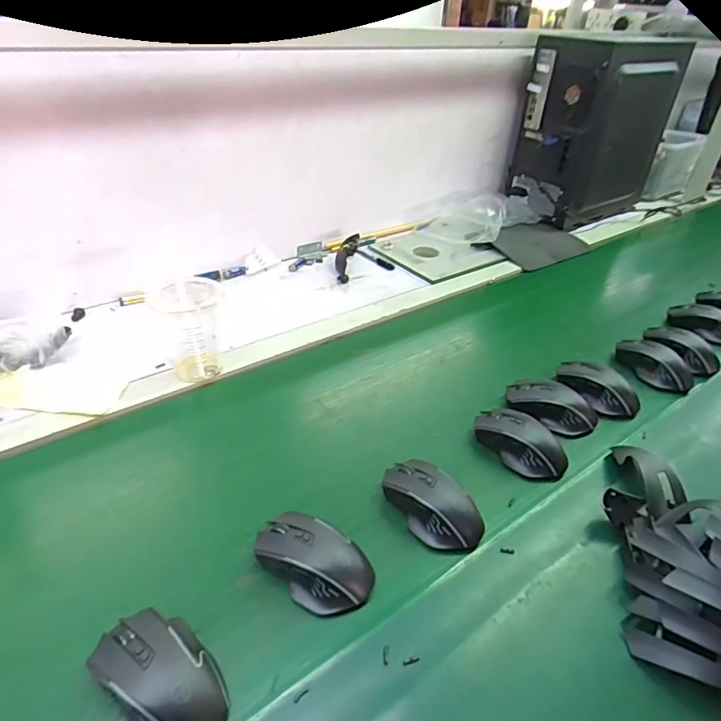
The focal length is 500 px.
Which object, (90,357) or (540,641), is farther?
(90,357)

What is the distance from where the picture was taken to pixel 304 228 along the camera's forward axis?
1.022 meters

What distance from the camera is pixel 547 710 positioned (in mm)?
394

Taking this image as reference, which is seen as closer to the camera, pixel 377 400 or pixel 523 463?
pixel 523 463

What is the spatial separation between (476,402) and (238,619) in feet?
1.306

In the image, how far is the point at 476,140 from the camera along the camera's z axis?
46.21 inches

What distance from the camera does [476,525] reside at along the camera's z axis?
0.520 m

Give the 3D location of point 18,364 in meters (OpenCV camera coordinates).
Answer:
(-0.458, 0.006, 0.674)

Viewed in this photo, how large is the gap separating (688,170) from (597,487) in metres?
1.284

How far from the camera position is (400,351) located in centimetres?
80.2

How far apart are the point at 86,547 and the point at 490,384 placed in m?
0.563

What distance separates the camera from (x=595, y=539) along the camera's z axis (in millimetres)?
522

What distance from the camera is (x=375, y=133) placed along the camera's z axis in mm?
1016

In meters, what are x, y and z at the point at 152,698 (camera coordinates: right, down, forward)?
(-0.147, 0.240, 0.358)

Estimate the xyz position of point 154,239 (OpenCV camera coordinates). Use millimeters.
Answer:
(-353, -207, 865)

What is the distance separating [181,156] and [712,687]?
0.922 meters

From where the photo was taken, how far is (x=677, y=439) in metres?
0.662

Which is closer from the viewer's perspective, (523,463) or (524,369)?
(523,463)

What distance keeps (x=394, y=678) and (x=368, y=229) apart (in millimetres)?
907

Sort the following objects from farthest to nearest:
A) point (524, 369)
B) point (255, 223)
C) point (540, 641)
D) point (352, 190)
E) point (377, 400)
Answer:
point (352, 190)
point (255, 223)
point (524, 369)
point (377, 400)
point (540, 641)

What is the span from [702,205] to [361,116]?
1.085 metres

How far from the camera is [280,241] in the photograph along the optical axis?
3.269 ft

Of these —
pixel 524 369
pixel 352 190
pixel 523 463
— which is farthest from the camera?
pixel 352 190
